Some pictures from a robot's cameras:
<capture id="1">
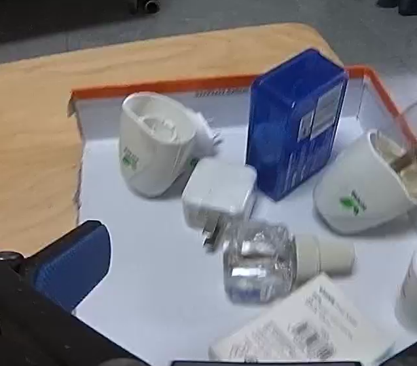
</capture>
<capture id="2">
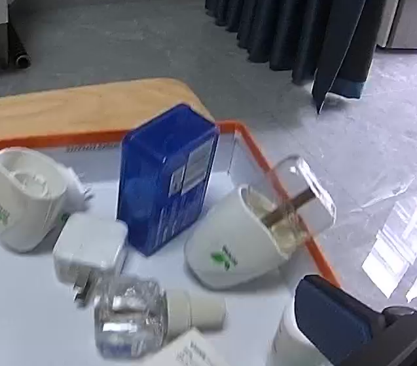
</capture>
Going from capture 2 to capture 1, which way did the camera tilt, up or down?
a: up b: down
b
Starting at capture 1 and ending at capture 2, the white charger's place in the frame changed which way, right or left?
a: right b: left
b
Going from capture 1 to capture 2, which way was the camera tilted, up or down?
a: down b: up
b
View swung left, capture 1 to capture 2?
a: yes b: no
b
